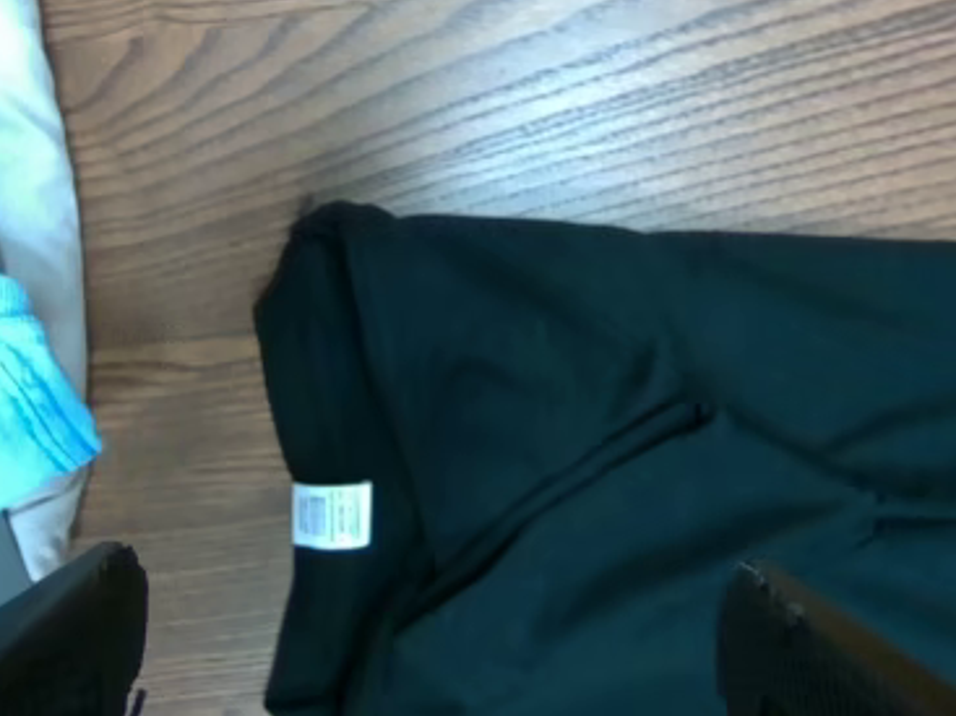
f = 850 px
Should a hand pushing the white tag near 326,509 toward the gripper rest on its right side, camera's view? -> no
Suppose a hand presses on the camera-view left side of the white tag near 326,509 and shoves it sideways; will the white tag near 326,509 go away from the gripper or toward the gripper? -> toward the gripper
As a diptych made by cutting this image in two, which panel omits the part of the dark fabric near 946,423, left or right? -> left
